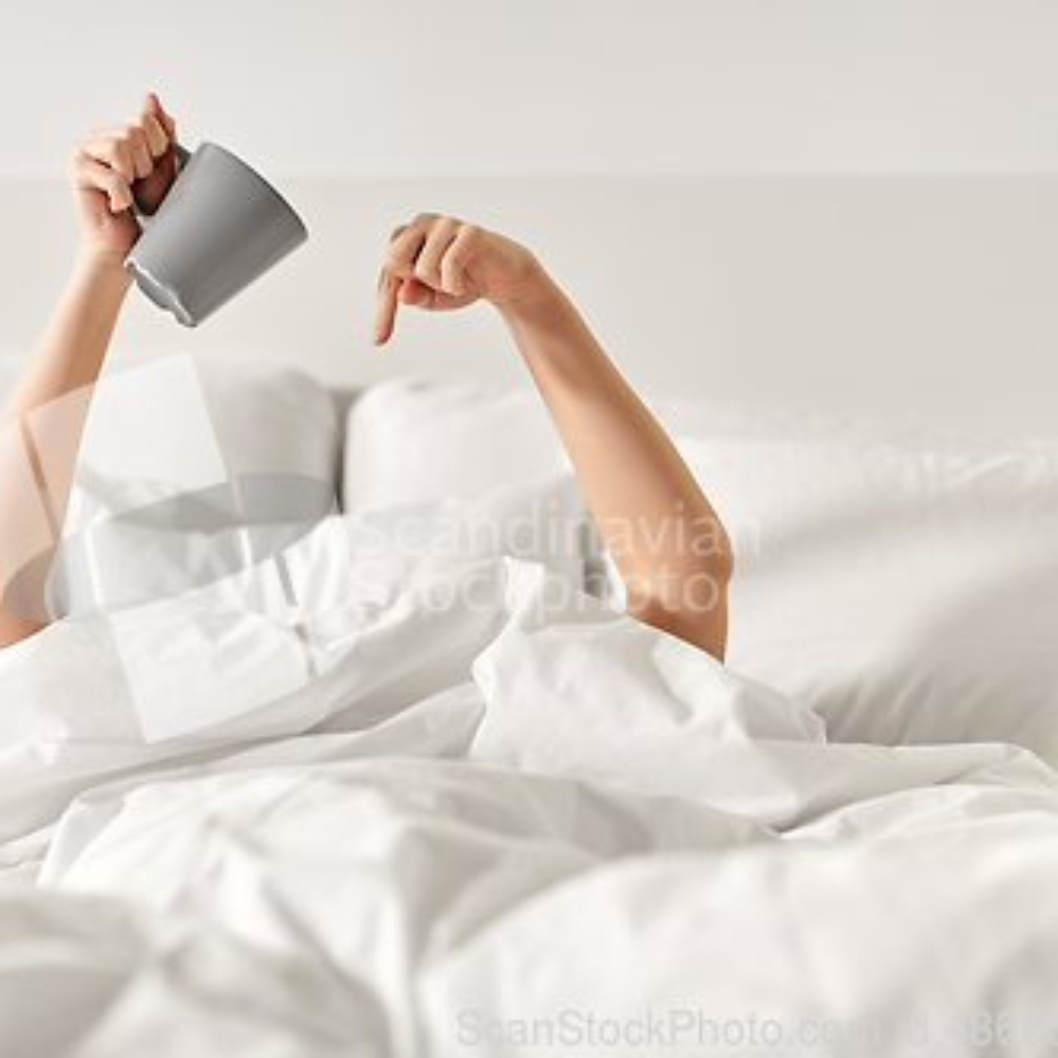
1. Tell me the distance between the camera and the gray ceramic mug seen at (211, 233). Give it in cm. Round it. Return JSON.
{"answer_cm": 105}
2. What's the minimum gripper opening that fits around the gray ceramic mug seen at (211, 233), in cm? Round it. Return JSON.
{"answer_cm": 8}
